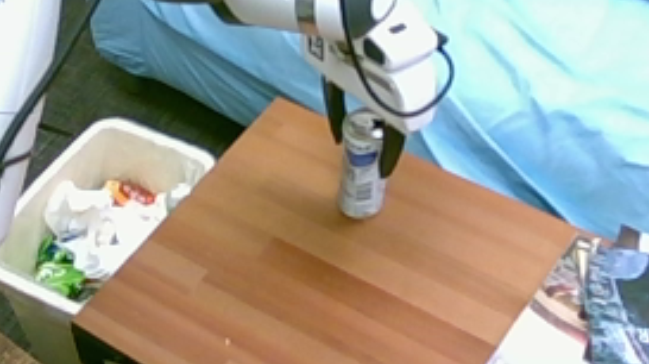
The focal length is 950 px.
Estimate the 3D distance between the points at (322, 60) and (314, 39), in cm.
2.6
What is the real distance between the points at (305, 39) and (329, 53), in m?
0.05
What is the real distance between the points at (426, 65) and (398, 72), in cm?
3.4
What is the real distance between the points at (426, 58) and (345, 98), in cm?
16.4
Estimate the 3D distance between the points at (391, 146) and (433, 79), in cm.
10.8
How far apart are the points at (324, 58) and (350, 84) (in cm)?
5.1
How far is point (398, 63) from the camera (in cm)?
95.1
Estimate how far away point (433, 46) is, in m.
0.97
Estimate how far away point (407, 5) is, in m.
0.99
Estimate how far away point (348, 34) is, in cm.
88.2
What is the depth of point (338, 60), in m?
1.06
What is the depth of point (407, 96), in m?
0.97
